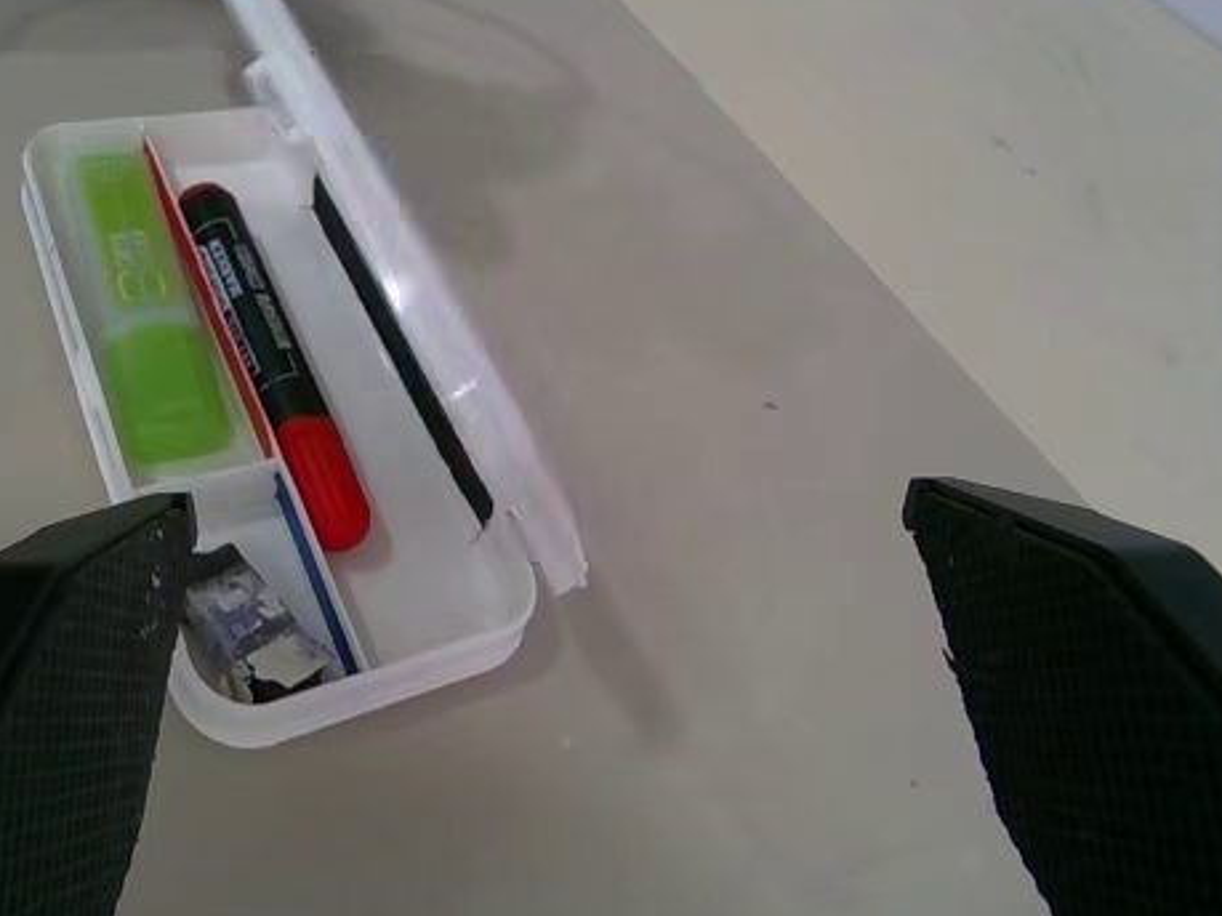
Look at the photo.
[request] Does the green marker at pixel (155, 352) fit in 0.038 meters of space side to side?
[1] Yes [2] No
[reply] 1
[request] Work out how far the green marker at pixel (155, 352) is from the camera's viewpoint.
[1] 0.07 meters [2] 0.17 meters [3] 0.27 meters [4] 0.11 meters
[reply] 3
